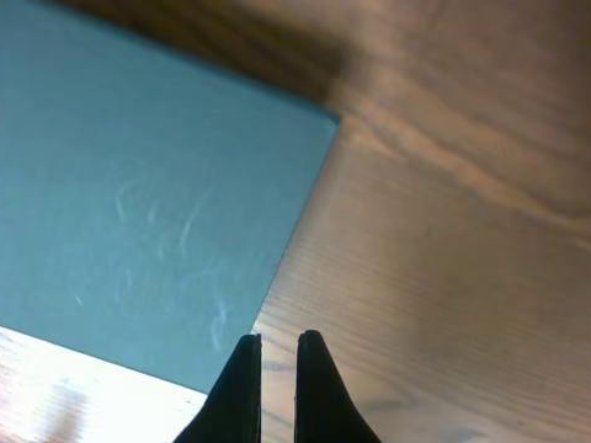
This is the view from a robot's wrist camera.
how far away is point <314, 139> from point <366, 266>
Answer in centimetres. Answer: 14.4 centimetres.
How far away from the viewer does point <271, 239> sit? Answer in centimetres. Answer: 21.3 centimetres.
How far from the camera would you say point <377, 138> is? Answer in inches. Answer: 11.3 inches.
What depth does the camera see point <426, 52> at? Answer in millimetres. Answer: 272 millimetres.
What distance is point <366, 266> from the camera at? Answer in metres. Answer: 0.314 metres.
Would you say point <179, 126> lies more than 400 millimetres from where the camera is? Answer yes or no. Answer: No.
